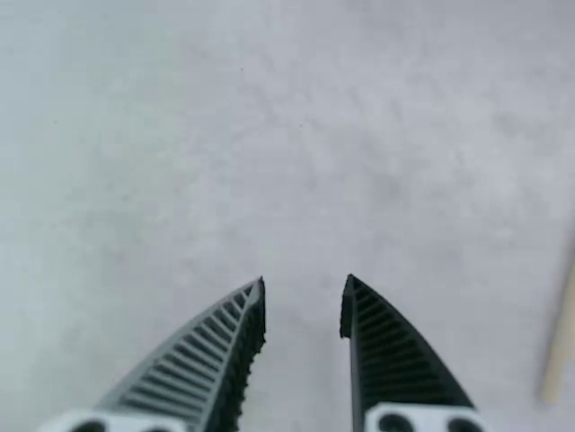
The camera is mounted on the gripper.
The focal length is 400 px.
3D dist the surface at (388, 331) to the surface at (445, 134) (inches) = 3.4
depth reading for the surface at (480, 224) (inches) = 5.7
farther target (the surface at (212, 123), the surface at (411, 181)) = surface at (212, 123)
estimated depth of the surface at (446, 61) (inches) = 6.1
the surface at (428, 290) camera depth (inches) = 5.8
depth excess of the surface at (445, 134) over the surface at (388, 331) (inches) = 2.2
